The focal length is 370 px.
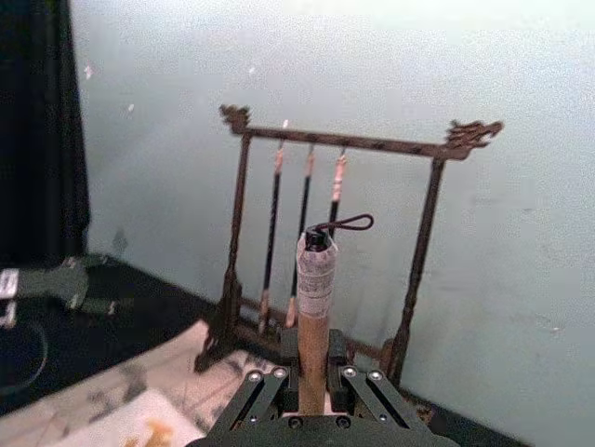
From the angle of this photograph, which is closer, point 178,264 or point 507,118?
point 507,118

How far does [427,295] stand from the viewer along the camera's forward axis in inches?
19.73

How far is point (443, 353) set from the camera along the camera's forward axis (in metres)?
0.50

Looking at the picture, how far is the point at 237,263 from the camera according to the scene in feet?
2.28

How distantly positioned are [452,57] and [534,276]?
0.920 ft

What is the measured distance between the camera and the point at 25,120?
910mm

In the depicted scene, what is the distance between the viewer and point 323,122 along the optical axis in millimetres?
556

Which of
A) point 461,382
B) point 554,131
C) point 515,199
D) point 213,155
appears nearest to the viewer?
point 554,131

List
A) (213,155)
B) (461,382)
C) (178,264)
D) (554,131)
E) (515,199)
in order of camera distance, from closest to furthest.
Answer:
(554,131), (515,199), (461,382), (213,155), (178,264)

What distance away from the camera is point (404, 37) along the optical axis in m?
0.47

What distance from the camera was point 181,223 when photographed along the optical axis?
77.9 centimetres

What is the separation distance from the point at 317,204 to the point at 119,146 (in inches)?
22.11

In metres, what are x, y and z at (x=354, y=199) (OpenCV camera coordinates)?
(0.088, -0.036, 0.545)

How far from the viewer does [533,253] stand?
424 mm

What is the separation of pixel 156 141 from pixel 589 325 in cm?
79.3

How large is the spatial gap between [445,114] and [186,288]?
24.05 inches

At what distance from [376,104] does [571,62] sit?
0.22m

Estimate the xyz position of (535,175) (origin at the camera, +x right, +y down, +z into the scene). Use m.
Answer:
(0.273, -0.055, 0.412)

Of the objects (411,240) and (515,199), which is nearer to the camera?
(515,199)

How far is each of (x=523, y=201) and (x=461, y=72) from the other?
0.17 meters

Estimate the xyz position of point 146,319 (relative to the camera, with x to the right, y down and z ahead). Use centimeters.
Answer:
(-26.5, 17.1, 64.9)

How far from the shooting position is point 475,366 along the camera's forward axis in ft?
1.56

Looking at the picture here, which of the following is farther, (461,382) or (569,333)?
(461,382)
